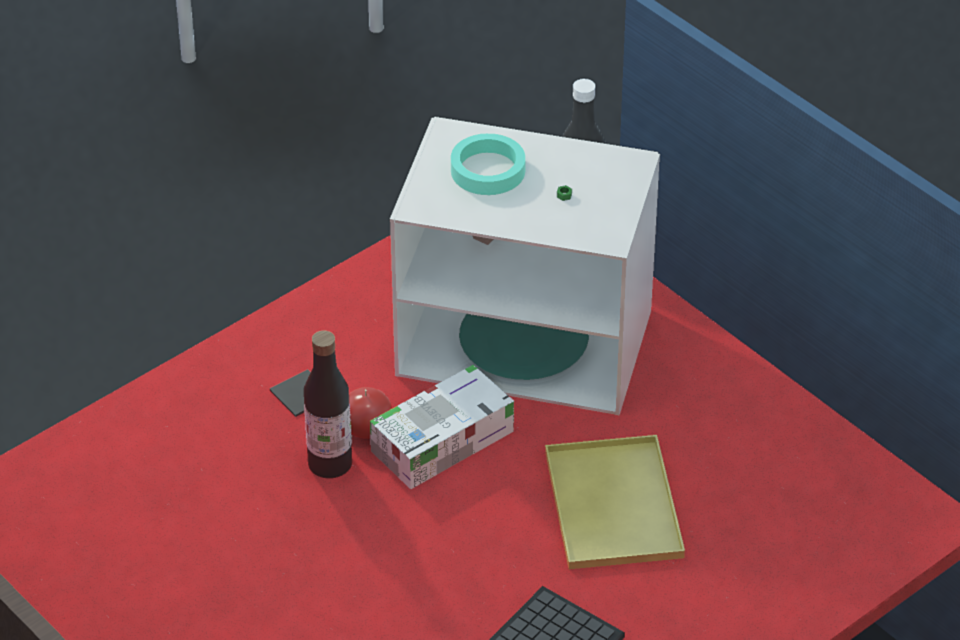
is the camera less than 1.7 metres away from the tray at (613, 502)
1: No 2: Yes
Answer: 1
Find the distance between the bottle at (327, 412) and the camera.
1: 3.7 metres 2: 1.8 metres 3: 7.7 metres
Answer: 1
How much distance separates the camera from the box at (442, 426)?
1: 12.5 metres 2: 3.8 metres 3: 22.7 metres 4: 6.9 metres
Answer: 2
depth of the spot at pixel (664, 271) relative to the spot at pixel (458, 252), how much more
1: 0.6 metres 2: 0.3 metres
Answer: 1
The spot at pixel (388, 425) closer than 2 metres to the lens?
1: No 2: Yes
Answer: 1
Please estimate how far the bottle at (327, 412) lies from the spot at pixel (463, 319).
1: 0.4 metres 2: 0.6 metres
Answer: 1
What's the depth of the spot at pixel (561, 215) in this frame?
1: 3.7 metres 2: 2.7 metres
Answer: 1
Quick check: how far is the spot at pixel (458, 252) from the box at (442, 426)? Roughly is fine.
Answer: 0.3 metres
